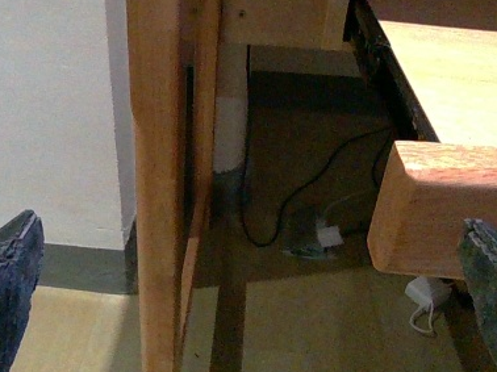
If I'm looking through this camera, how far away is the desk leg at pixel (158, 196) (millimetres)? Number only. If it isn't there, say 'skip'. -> 432
